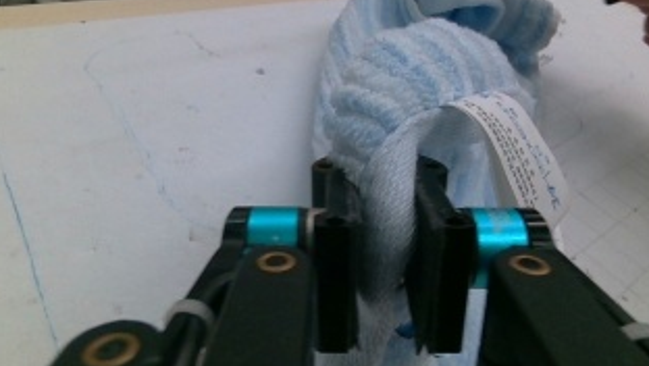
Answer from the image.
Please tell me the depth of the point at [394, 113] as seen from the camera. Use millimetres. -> Seen from the camera, the point at [394, 113] lies at a depth of 124 millimetres.
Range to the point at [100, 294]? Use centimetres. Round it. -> The point at [100, 294] has a depth from the camera of 16 centimetres.
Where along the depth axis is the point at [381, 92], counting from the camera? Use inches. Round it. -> The point at [381, 92] appears at a camera distance of 5 inches.
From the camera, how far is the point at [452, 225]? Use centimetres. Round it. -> The point at [452, 225] sits 8 centimetres from the camera.
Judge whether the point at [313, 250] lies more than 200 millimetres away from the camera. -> no
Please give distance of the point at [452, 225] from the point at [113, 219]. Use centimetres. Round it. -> The segment joining the point at [452, 225] and the point at [113, 219] has a length of 15 centimetres.
